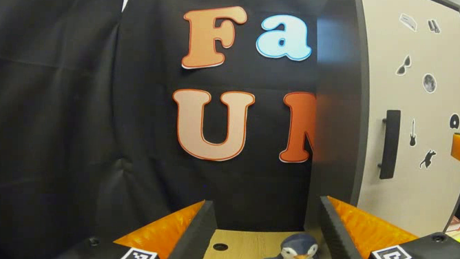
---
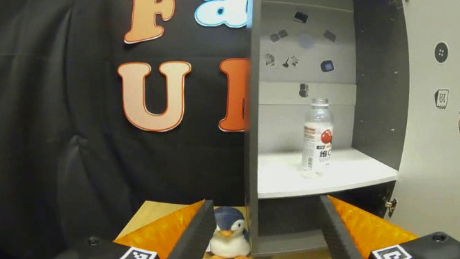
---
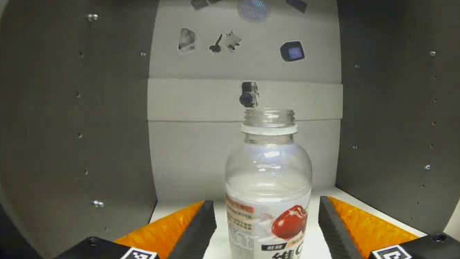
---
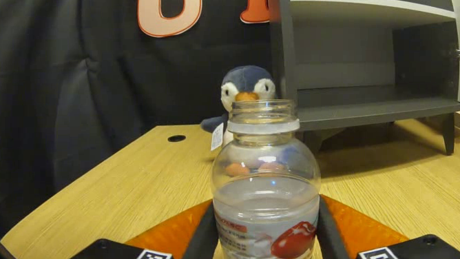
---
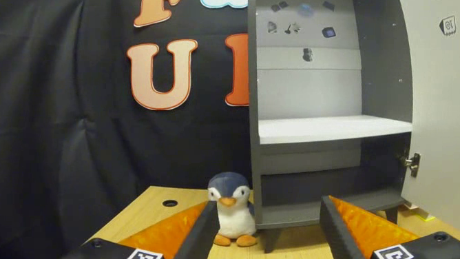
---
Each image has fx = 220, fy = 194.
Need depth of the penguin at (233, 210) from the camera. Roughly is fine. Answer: Around 52 cm
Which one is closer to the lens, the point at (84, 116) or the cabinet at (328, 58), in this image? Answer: The cabinet at (328, 58)
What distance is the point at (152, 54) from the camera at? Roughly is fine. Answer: Around 86 cm
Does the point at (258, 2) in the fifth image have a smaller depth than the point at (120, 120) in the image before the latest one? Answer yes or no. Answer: Yes
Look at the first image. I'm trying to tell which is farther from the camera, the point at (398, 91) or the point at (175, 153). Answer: The point at (175, 153)
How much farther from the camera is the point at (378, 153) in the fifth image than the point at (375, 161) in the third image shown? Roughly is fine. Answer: 24 cm
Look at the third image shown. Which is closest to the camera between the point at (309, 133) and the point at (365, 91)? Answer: The point at (365, 91)
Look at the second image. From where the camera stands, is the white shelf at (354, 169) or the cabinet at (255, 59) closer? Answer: The cabinet
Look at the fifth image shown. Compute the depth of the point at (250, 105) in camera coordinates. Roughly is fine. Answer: Around 38 cm
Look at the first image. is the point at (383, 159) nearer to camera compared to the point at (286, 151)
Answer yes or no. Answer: Yes
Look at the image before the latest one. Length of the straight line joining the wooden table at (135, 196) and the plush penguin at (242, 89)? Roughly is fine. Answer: Around 31 cm
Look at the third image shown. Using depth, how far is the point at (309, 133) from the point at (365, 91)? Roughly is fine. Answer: Around 13 cm
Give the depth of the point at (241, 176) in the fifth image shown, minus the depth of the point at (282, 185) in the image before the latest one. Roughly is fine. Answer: 42 cm
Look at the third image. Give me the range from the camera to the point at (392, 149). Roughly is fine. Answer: Around 26 cm
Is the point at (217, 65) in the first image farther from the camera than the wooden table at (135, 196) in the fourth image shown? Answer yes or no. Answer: Yes
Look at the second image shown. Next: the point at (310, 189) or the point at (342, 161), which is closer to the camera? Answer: The point at (310, 189)
